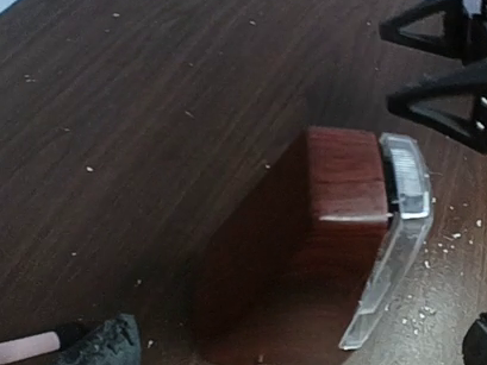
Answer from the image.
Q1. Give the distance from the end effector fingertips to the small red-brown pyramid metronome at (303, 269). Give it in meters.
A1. roughly 0.041 m

